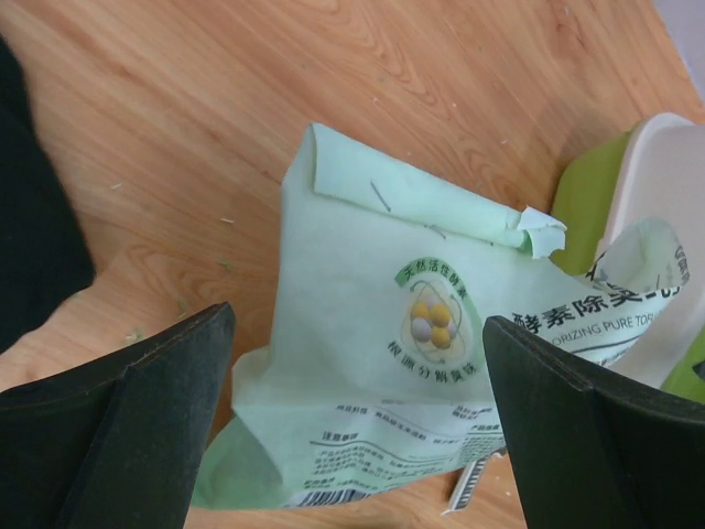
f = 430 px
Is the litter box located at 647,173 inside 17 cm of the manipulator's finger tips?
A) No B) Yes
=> A
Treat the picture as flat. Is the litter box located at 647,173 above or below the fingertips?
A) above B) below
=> A
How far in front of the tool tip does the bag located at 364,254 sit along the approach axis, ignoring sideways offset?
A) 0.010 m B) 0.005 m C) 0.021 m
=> C
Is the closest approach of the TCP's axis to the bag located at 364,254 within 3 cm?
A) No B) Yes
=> B
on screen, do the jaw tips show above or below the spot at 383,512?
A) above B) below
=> A
